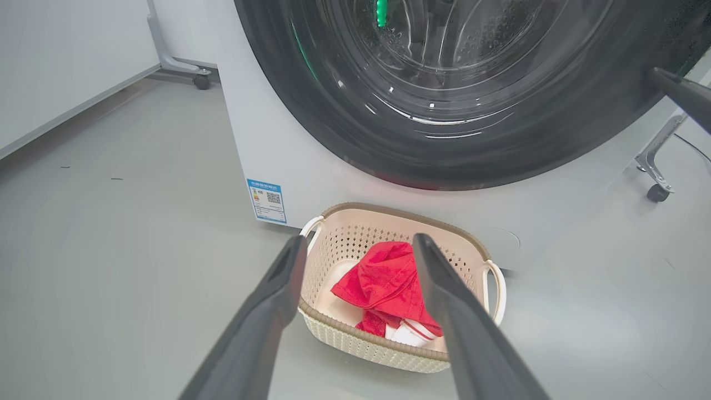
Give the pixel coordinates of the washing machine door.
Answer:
(333, 139)

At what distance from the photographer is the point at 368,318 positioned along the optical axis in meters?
0.424

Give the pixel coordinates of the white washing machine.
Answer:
(289, 161)

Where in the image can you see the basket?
(387,213)

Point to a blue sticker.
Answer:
(266, 201)

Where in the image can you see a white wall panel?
(56, 66)

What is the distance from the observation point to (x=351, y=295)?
0.413 metres
